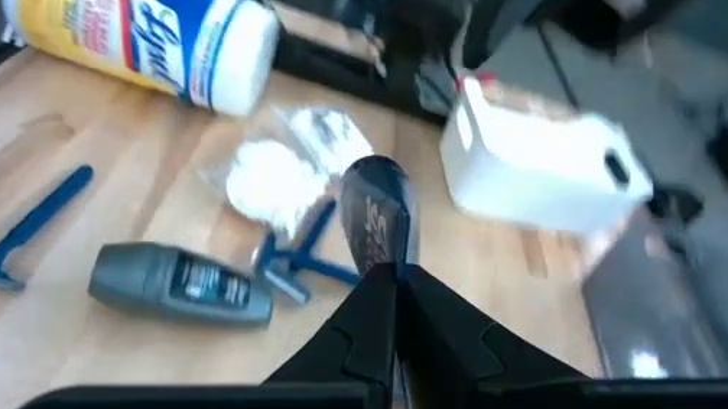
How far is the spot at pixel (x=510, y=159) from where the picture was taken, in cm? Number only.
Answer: 42.3
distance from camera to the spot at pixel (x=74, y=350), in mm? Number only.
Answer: 268
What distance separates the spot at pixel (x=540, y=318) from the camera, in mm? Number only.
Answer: 409
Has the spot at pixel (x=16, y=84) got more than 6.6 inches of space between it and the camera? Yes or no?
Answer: yes
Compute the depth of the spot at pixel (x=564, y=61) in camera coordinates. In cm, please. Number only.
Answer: 348.4
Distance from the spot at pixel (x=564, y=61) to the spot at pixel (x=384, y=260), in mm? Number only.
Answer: 3825
